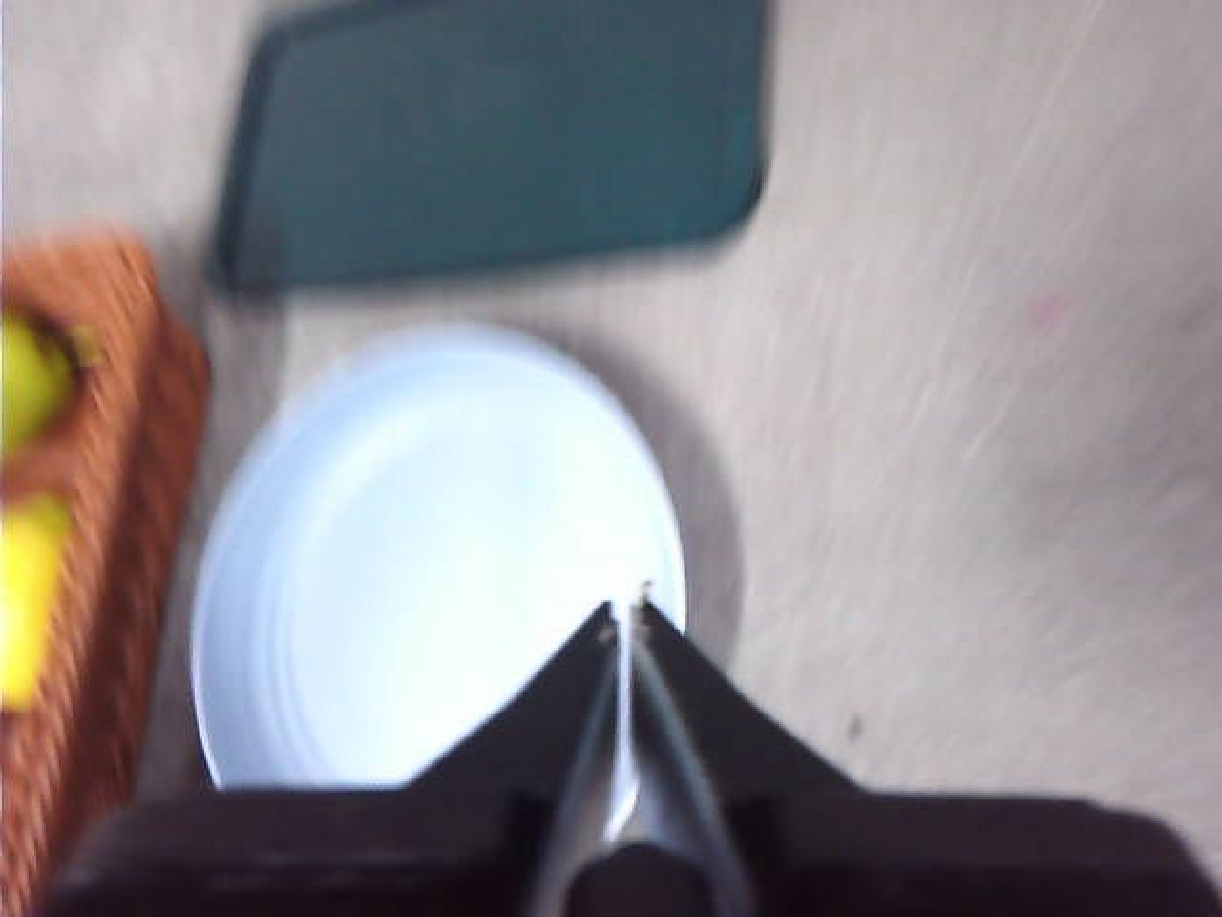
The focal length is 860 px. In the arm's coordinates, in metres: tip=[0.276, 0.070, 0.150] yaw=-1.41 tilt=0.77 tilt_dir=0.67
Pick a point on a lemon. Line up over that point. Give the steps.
Lemon: at (29, 595)
Where the gripper would land: (838, 689)
Error right in the picture ≈ -0.312 m
Error up in the picture ≈ 0.034 m
Picture right, in the arm's axes = (cos(yaw), sin(yaw)) = (cos(-1.41), sin(-1.41)) = (0.160, -0.987)
Picture up, in the arm's axes = (-sin(yaw), cos(yaw)) = (0.987, 0.160)
Move = error right · picture right + error up · picture up = -0.312 · (0.160, -0.987) + 0.034 · (0.987, 0.160) = (-0.016, 0.313) m
Goal = tip + move = (0.276, 0.070) + (-0.016, 0.313) = (0.260, 0.383) m
Length of the move = √((-0.016)² + 0.313²) = 0.313 m
Lined up before moving (within 0.02 m)? 0.313 ≥ 0.02, so no
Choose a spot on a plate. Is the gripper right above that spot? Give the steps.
Plate: at (430, 545)
Where the gripper would land: (838, 689)
Error right in the picture ≈ -0.147 m
Error up in the picture ≈ 0.051 m
Picture right, in the arm's axes = (cos(yaw), sin(yaw)) = (cos(-1.41), sin(-1.41)) = (0.160, -0.987)
Picture up, in the arm's axes = (-sin(yaw), cos(yaw)) = (0.987, 0.160)
Move = error right · picture right + error up · picture up = -0.147 · (0.160, -0.987) + 0.051 · (0.987, 0.160) = (0.027, 0.153) m
Goal = tip + move = (0.276, 0.070) + (0.027, 0.153) = (0.303, 0.223) m
Length of the move = √(0.027² + 0.153²) = 0.155 m
Lined up (within 0.02 m)? 0.155 ≥ 0.02, so no
